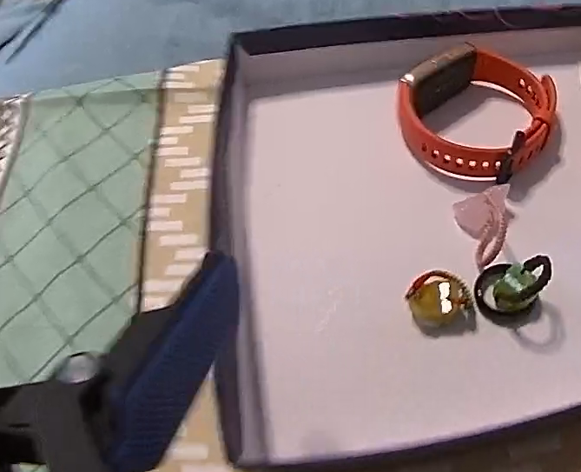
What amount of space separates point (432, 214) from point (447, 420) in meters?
0.08

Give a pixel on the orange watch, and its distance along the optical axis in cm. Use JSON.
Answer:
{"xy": [477, 121], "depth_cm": 22.4}

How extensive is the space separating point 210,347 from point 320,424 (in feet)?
0.22

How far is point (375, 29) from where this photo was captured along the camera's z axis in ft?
0.77

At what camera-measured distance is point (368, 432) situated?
158 mm

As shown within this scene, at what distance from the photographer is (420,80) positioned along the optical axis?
211 mm

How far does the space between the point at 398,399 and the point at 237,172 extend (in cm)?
10.7

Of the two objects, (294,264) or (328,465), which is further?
(294,264)

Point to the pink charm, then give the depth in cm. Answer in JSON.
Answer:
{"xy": [485, 221], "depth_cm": 18.7}

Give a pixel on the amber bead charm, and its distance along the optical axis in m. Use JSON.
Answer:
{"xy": [435, 301], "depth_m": 0.169}

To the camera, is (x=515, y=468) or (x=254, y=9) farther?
(x=254, y=9)

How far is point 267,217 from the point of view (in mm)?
210

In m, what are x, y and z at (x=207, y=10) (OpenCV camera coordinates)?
(-0.075, -0.178, 0.411)

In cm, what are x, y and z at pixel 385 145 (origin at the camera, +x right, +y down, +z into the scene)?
(4.0, -3.8, 22.2)

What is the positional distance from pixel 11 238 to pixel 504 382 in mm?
205

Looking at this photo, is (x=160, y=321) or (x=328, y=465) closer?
(x=160, y=321)

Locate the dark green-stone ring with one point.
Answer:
[511,286]

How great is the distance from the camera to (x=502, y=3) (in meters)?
0.40

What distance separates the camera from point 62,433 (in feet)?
0.23

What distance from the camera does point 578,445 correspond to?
142 millimetres

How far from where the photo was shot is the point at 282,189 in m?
0.22

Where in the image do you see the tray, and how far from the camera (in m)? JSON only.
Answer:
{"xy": [351, 434], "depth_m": 0.158}
